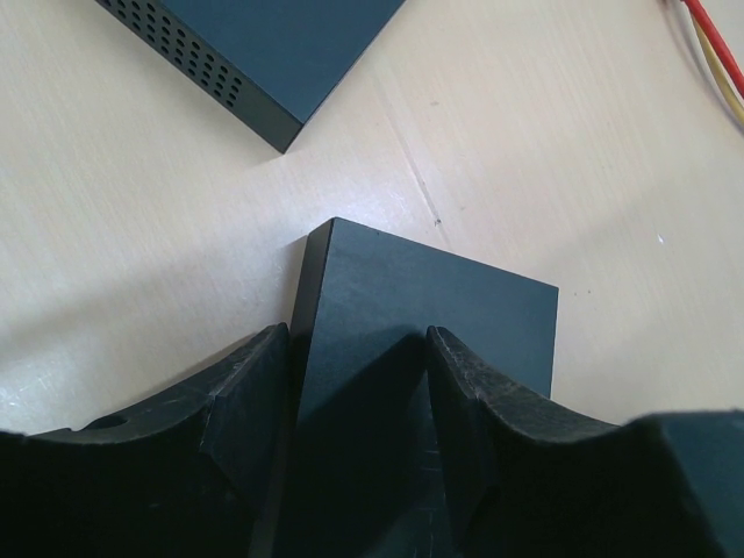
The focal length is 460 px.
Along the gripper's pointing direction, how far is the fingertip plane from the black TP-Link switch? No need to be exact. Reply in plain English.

Roughly 6 cm ahead of the tips.

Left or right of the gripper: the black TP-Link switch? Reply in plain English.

Left for the black TP-Link switch.

